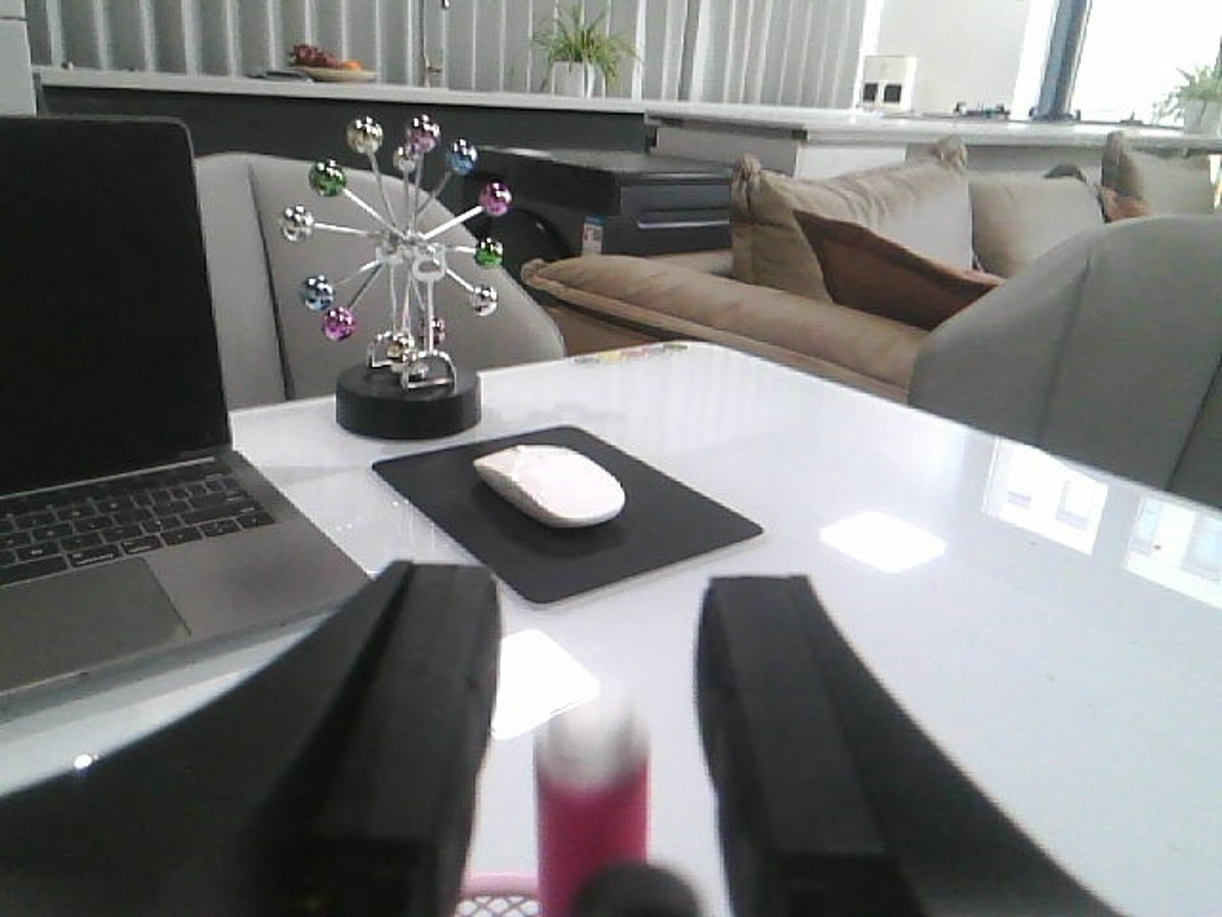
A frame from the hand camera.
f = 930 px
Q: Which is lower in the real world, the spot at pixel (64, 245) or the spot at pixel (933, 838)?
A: spot at pixel (64, 245)
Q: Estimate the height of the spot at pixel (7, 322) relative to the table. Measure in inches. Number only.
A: 4.0
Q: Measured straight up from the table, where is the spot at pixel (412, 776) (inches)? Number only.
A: 7.5
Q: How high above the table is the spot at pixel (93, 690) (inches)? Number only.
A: 0.0
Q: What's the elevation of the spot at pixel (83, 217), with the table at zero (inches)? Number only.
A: 6.1
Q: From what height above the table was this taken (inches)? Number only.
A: 9.7
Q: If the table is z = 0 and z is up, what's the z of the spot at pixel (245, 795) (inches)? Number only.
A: 7.8
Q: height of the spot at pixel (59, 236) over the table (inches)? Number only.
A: 5.7
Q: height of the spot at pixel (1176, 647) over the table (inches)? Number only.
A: 0.0
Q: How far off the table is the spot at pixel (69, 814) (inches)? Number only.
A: 7.8
